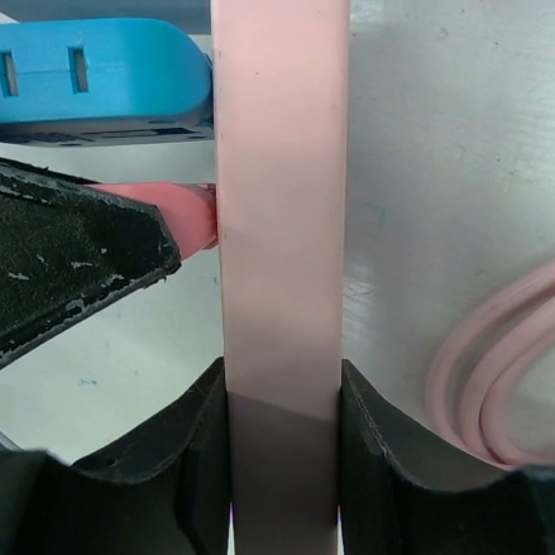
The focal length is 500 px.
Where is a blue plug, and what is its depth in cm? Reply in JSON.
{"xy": [85, 81], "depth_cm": 8.9}
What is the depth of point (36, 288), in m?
0.08
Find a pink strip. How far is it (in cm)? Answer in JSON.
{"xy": [282, 49], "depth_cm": 9.8}
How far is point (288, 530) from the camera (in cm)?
12.3
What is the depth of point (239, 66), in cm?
9.9
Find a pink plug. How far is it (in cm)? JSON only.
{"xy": [186, 207], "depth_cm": 10.0}
